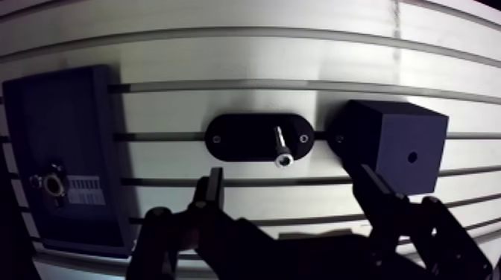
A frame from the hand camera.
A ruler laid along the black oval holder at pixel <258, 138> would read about 105 mm.
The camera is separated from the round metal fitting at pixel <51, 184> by 275 mm.
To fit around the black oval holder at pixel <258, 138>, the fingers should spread 45 mm.
